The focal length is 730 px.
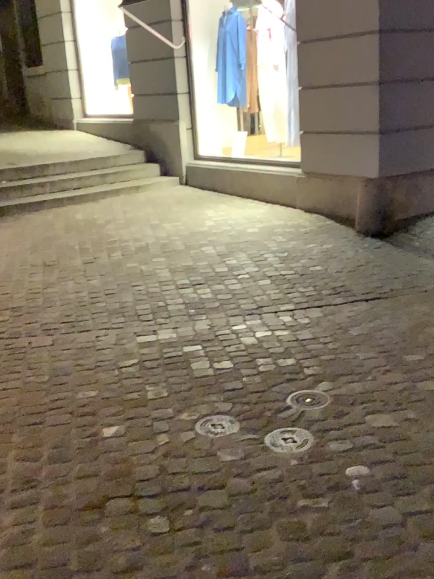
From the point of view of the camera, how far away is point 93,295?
4.91 m

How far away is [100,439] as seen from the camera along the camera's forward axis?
2.82 metres

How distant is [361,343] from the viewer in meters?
3.68

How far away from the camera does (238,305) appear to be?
14.7 feet

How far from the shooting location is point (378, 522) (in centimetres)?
220

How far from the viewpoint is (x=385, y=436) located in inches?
107

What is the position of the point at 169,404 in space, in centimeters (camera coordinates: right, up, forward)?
(-20, -49, 308)

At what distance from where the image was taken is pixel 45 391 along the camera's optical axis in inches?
131

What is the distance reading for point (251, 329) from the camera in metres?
4.01

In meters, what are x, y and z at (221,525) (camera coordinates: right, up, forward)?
(0.01, -0.72, 2.23)

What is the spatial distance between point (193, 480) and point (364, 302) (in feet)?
7.23

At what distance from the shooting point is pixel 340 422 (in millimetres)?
2837

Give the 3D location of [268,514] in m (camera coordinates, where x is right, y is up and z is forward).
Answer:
(0.16, -0.70, 2.27)
